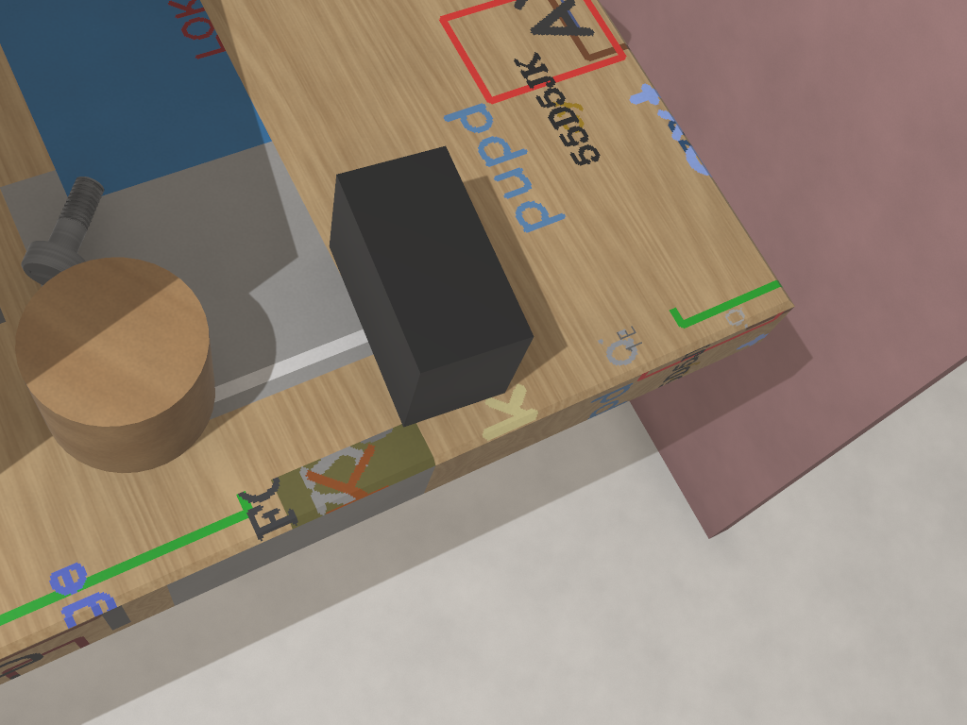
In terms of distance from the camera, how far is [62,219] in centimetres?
29.6

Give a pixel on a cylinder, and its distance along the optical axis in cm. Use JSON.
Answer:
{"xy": [118, 363], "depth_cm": 25.9}

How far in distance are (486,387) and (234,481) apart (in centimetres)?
6.9

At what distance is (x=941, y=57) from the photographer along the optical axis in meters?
0.566

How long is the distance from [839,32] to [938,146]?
0.086 meters

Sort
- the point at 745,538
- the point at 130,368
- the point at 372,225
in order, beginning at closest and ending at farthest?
the point at 130,368
the point at 372,225
the point at 745,538

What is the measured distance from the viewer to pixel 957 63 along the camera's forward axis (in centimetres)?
55.9

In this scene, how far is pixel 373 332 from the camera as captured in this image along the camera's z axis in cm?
30.0

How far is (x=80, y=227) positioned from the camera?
0.297m

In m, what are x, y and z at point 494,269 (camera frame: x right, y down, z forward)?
(0.003, -0.023, 0.282)

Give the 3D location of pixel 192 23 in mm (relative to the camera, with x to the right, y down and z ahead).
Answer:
(-87, -102, 341)

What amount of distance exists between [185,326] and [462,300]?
66 mm

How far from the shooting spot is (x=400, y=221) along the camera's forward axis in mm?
283

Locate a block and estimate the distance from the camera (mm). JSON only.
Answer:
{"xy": [426, 284], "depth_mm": 277}

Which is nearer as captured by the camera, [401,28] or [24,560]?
[24,560]

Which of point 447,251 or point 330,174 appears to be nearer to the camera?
point 447,251

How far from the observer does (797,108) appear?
0.677m

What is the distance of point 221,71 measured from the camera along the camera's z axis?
1.101ft

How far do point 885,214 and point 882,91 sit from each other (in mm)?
72
